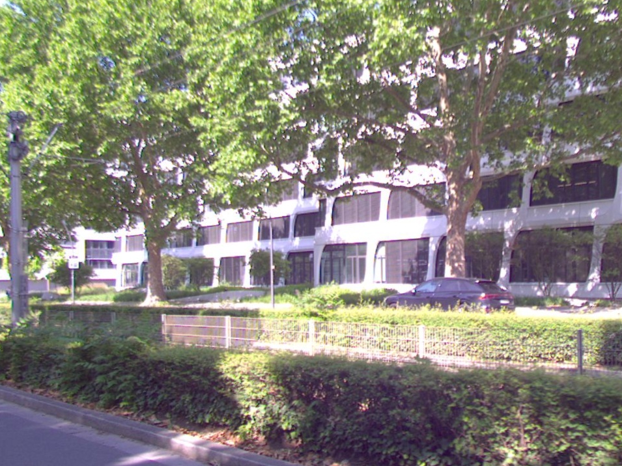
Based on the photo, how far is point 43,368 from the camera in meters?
10.1

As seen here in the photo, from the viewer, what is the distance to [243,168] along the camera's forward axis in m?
29.4

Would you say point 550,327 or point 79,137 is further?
point 79,137

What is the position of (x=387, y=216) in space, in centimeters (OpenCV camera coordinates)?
(556, -113, 4641)

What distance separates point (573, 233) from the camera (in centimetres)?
3533

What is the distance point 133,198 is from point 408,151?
82.9 ft

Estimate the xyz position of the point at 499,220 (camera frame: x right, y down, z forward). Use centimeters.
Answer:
(1161, -75, 3884)

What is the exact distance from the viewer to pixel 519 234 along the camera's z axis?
37.9m

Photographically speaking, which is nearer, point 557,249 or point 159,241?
point 557,249

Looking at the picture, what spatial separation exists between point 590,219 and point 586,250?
19.5ft

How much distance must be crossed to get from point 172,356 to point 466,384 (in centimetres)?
477

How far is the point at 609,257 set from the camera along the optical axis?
99.0 ft

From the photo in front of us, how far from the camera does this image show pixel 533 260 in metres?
31.9

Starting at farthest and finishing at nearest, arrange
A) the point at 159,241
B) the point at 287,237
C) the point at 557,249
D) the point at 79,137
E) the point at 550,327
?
the point at 287,237, the point at 159,241, the point at 79,137, the point at 557,249, the point at 550,327

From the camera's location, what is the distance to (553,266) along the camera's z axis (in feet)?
104

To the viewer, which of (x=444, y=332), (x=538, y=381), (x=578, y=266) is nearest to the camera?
(x=538, y=381)

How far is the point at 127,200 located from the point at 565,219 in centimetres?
3073

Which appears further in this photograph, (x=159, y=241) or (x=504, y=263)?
(x=159, y=241)

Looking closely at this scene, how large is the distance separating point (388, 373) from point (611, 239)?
68.8 feet

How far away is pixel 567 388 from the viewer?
28.1 ft

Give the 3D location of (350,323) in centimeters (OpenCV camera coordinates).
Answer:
(93, 202, 1491)

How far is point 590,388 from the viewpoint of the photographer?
8.19 metres

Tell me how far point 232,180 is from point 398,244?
16.2 meters
